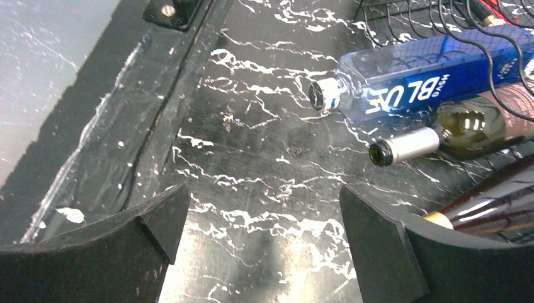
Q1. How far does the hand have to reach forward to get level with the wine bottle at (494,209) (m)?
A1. 0.045 meters.

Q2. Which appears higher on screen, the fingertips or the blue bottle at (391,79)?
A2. The blue bottle at (391,79).

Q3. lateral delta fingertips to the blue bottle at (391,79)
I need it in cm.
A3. Right 13.4 centimeters.

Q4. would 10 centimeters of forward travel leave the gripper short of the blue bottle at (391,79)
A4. Yes.

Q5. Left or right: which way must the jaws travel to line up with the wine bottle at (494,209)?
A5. Right.

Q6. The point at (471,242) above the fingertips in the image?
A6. No.

